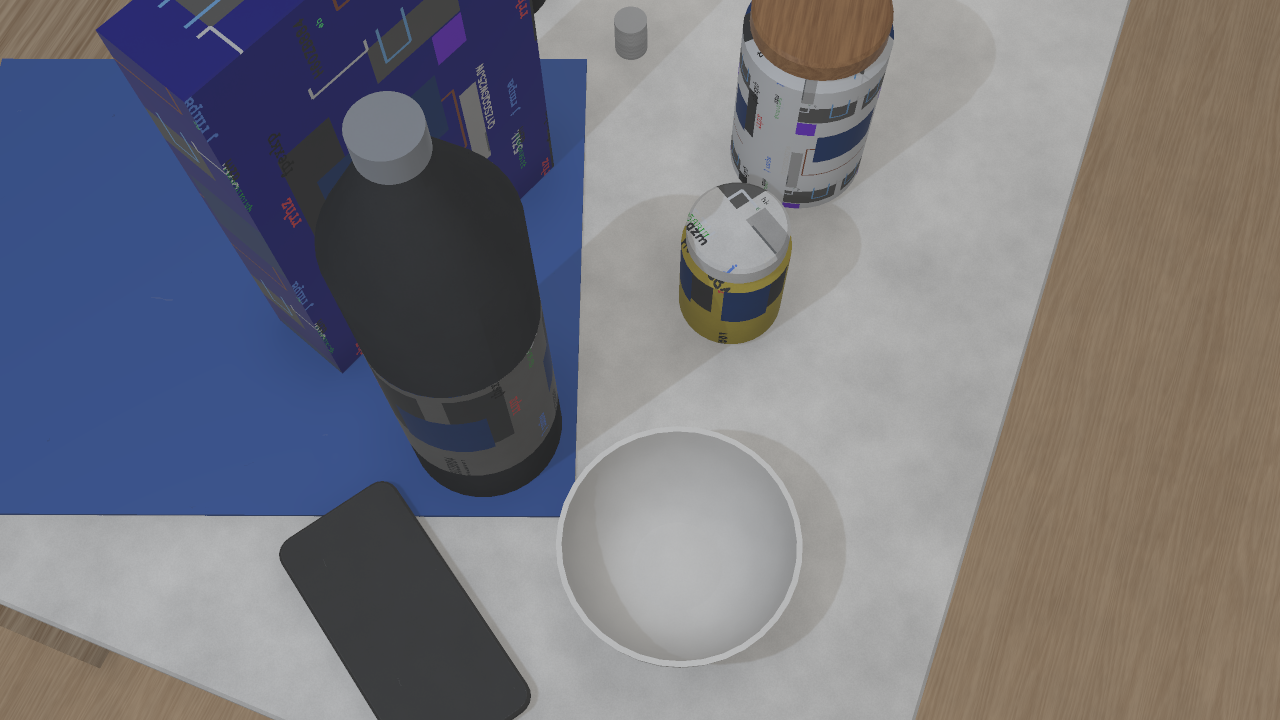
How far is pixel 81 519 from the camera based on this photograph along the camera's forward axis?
728 millimetres

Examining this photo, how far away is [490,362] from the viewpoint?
22.32 inches

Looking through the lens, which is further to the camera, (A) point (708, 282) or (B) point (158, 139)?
(B) point (158, 139)

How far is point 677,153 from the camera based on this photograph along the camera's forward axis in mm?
820

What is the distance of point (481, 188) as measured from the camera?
507mm

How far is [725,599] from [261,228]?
31.3cm

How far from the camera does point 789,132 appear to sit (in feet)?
2.370

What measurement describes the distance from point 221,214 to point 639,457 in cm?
25.2

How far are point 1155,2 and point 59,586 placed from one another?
6.066 ft

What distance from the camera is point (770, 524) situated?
2.280 ft

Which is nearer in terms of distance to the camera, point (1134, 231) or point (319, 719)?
point (319, 719)

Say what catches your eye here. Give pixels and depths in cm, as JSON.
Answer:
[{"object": "box", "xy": [292, 97], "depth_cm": 55.5}, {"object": "bottle", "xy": [442, 298], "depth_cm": 50.8}]

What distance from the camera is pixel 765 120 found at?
0.725 m

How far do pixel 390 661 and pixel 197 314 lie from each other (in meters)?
0.249

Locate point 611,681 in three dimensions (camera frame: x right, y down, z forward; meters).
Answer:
(-0.015, 0.174, 0.690)

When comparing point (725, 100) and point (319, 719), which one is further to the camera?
point (725, 100)

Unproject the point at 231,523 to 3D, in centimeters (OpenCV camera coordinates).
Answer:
(-23.2, 9.3, 72.6)

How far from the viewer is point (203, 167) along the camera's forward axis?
22.68 inches
